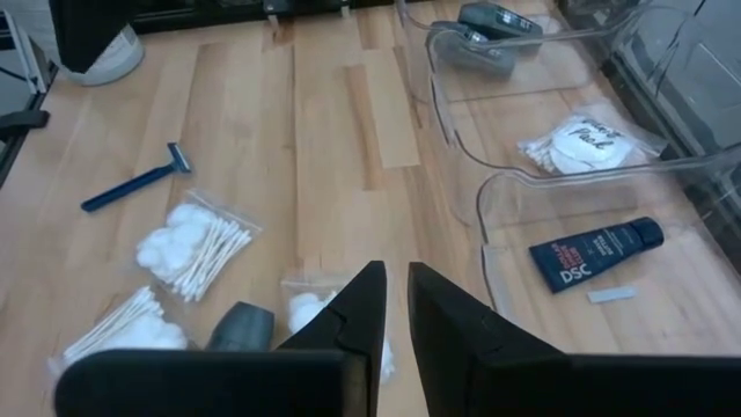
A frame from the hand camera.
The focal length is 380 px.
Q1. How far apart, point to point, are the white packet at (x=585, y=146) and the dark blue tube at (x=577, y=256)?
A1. Roughly 11.4 cm

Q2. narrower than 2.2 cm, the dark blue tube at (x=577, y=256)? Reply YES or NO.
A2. NO

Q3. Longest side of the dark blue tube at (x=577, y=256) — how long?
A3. Roughly 10.6 cm

